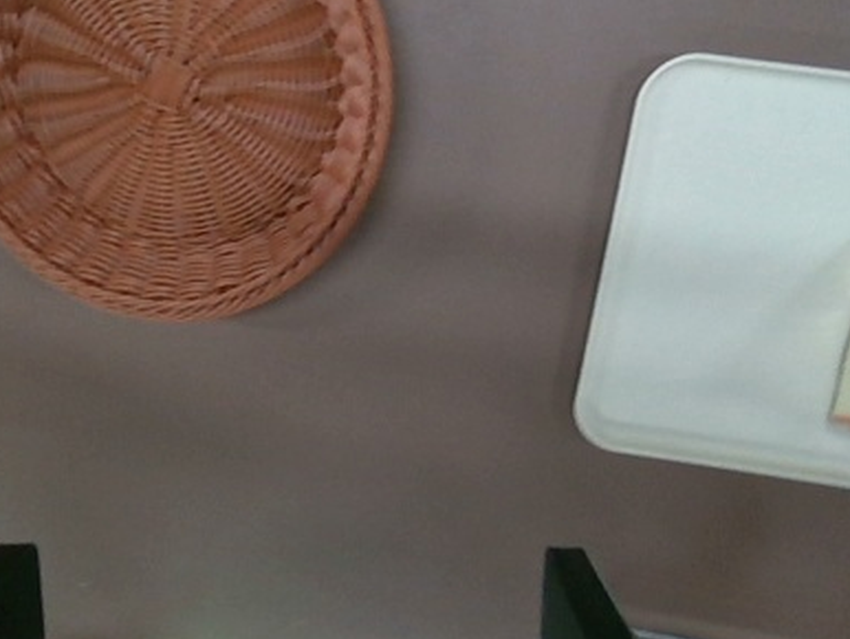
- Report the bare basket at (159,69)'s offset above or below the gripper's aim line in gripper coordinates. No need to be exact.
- up: 0.12 meters
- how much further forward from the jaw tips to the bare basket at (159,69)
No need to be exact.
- around 0.41 meters
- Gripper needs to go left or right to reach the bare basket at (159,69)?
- left
